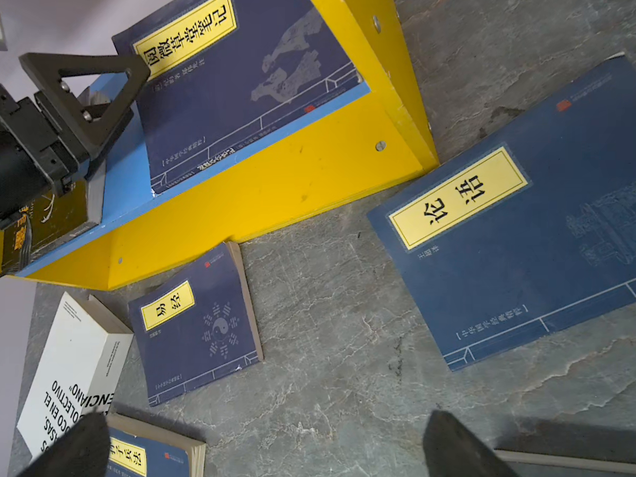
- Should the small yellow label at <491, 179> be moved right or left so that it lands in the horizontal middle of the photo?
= left
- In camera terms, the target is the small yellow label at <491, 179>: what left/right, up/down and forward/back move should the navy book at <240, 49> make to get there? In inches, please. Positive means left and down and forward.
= -7.2, +3.4, +0.2
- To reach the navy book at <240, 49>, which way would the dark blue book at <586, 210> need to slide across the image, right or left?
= left
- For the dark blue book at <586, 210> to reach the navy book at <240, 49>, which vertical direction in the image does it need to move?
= up
